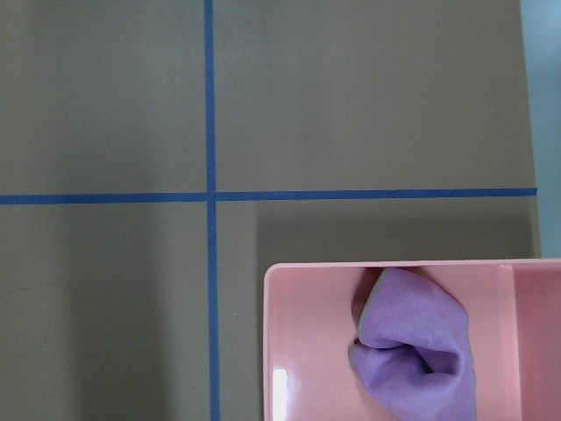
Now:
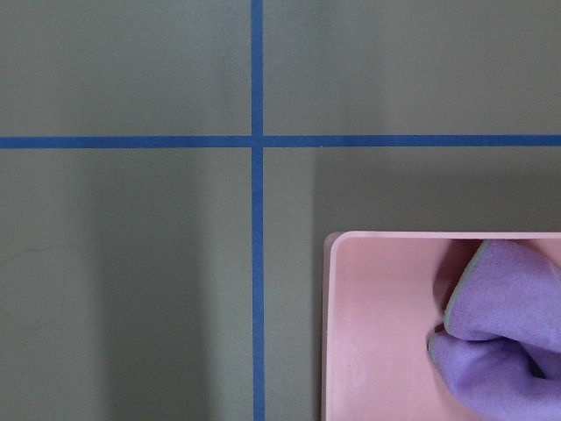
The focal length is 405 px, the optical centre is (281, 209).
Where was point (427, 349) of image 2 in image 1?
[348, 358]
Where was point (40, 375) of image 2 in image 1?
[26, 398]
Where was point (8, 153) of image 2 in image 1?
[5, 210]
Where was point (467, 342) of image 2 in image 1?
[377, 349]
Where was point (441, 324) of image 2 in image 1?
[357, 336]
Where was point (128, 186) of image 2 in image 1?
[106, 234]
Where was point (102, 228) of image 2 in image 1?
[83, 269]
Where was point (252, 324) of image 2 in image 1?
[209, 344]
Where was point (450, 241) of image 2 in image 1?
[363, 270]
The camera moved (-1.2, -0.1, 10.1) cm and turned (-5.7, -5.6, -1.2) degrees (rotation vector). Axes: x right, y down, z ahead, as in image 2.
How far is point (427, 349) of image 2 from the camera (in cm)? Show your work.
In image 1: (348, 358)
Lens distortion: small
Without the rotation = (348, 358) rotated by (5.7, 5.6, 1.2) degrees = (384, 318)
Parallax in x = 384 − 427 = -43 px
Pixels from centre = 384 − 281 = 103 px
Depth = (focal length × move right − pixels from centre × move ahead) ÷ parallax = (405 × (-1.2) − 103 × 10.1) ÷ (-43) = (-486 − 1040.3) ÷ (-43) = -1526.3 ÷ (-43) = 35.5 cm
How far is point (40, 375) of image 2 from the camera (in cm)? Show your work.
In image 1: (26, 398)
Lens distortion: small
Without the rotation = (26, 398) rotated by (5.7, 5.6, 1.2) degrees = (83, 338)
Parallax in x = 83 − 40 = 43 px
Pixels from centre = 83 − 281 = -198 px
Depth = (focal length × move right − pixels from centre × move ahead) ÷ parallax = (405 × (-1.2) − (-198) × 10.1) ÷ 43 = (-486 − (-1999.8)) ÷ 43 = 1513.8 ÷ 43 = 35.2 cm
